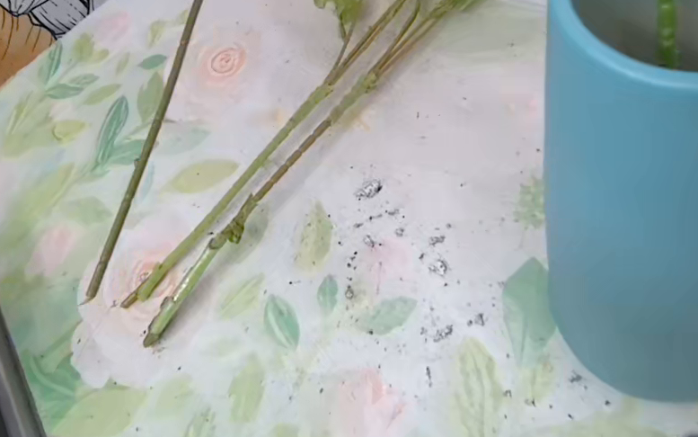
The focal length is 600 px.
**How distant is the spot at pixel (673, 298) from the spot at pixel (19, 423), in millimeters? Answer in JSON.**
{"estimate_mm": 388}

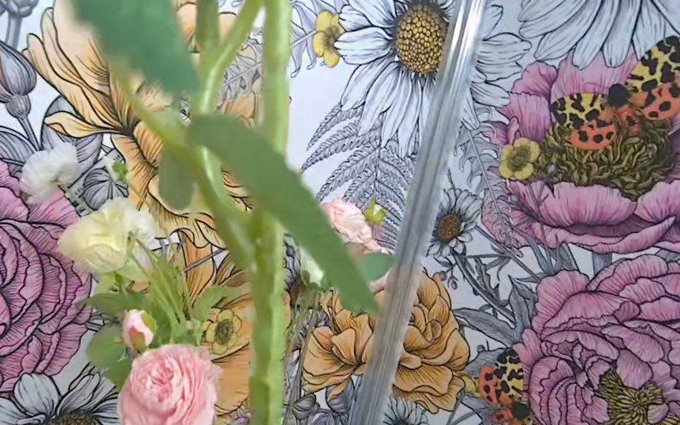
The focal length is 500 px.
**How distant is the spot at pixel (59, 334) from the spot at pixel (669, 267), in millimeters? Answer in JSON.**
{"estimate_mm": 731}

